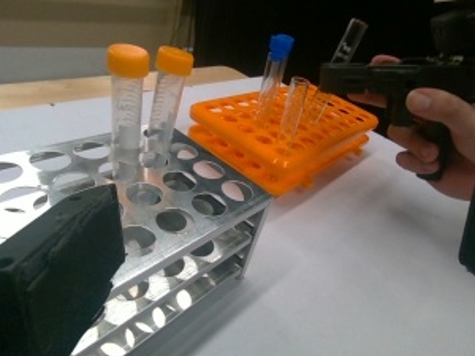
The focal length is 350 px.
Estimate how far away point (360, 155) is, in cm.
47.2
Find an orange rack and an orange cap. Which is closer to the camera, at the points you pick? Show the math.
Orange rack: at (281, 168), depth ≈ 29.9 cm
Orange cap: at (127, 56), depth ≈ 17.1 cm
Depths: 17.1 < 29.9
Closer: orange cap
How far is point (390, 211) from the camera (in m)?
0.376
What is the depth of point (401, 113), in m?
0.299
